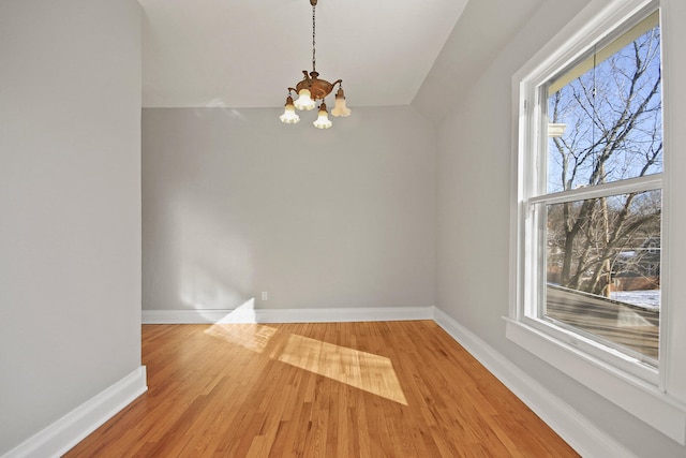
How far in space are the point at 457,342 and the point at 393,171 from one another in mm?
2139

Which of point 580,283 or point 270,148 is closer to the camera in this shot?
point 580,283

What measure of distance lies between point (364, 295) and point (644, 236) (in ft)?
9.97

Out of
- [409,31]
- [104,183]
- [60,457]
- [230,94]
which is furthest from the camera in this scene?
[230,94]

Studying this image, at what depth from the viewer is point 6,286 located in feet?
4.56

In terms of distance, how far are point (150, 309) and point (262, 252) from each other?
5.06 ft

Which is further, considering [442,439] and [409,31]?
[409,31]

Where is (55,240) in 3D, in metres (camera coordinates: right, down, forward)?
(-1.43, 0.06, 1.62)

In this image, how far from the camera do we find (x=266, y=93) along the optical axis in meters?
3.74

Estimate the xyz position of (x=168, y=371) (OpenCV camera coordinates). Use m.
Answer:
(-1.40, 1.14, 2.61)

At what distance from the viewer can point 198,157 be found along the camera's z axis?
4070 mm

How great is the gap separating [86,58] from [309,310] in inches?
125

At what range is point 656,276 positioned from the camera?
4.36ft

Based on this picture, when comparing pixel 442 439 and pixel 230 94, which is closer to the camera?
pixel 442 439

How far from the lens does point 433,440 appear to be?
1706 millimetres

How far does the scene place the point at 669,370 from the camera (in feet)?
3.87

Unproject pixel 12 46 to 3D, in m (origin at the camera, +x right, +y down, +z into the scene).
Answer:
(-1.45, -0.80, 1.43)

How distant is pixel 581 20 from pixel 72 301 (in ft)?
9.76

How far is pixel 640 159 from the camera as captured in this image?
1406 millimetres

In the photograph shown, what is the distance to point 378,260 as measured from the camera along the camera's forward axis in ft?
13.6

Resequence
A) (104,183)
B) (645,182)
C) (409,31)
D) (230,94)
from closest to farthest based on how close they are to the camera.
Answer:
(645,182) < (104,183) < (409,31) < (230,94)

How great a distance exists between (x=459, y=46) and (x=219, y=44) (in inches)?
80.1

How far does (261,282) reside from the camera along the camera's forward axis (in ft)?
13.4
